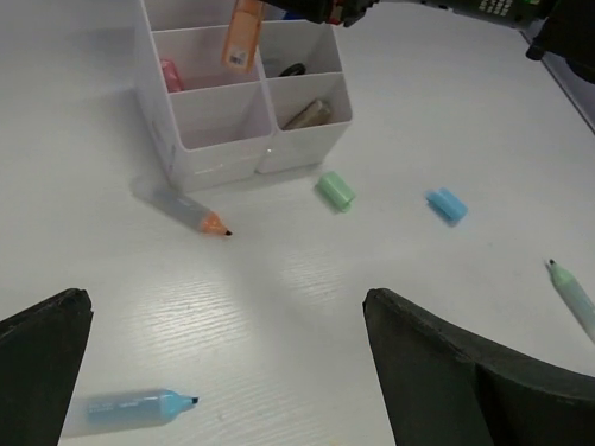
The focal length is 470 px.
Check whether the orange marker at (187,210) sits less than 10 cm away from the jaw tips. Return JSON.
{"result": false}
What forward distance along the gripper's pointing direction separates the fingertips from the light-blue marker at (134,411), in centimetres? Return JSON.
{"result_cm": 4.6}
Work out how far left or right the light-blue marker at (134,411) is from the claw. (Unit: centimetres) Return JSON. Positive means right.
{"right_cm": -7.9}
